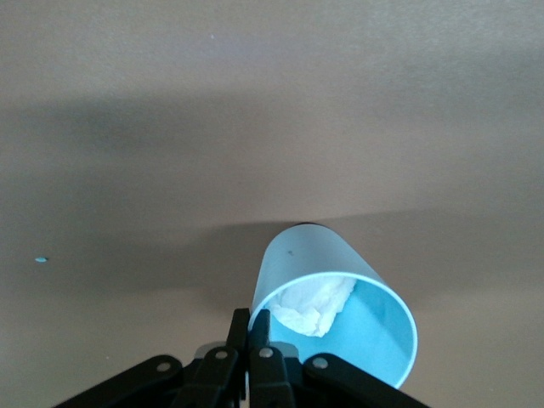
lens-to-white-patched cup seen at column 333, row 315 distance	191 millimetres
camera depth of the spot at pixel column 226, row 159	194 millimetres
the spot at pixel column 271, row 365 to the spot at pixel column 226, row 159 dist	120 millimetres
the spot at pixel column 489, row 257 depth estimate	211 millimetres
the spot at pixel column 172, row 208 observed depth	208 millimetres
farther of the spot at pixel column 267, row 372 and the spot at pixel column 152, row 85	The spot at pixel column 152, row 85
